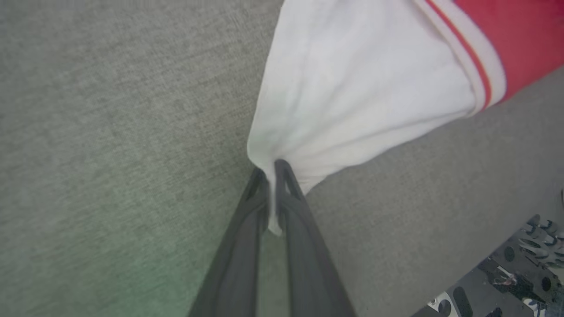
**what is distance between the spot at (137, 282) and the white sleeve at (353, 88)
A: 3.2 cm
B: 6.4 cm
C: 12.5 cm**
C: 12.5 cm

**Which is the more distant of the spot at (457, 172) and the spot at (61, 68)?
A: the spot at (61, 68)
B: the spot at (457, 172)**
B: the spot at (457, 172)

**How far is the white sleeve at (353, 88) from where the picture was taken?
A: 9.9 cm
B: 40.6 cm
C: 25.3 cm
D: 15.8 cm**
A: 9.9 cm

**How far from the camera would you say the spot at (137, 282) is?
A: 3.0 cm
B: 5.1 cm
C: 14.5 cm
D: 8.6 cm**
D: 8.6 cm

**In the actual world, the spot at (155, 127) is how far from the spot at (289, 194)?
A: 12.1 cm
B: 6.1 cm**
B: 6.1 cm

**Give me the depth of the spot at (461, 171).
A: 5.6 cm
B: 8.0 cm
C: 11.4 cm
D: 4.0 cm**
C: 11.4 cm

